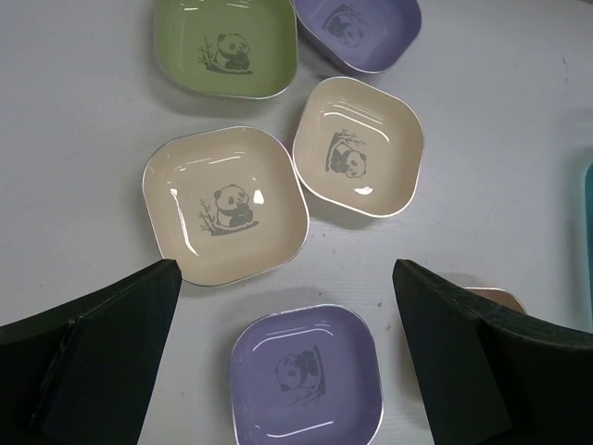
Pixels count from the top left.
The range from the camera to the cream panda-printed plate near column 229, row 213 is 36.9 centimetres.
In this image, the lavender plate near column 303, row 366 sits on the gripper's right.
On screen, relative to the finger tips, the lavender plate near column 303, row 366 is lower.
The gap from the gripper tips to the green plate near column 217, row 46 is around 33.3 centimetres.
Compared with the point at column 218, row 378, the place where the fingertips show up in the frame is higher.
